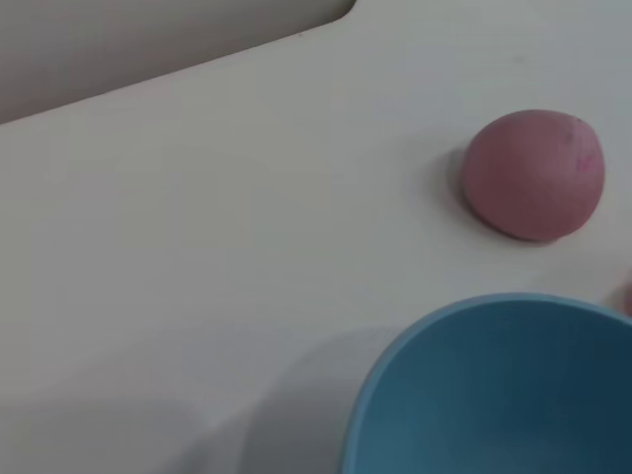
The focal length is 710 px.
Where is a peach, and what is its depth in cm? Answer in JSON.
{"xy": [532, 174], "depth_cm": 32.3}
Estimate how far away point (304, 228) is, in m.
0.33
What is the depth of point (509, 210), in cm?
33.3
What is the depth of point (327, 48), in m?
0.41
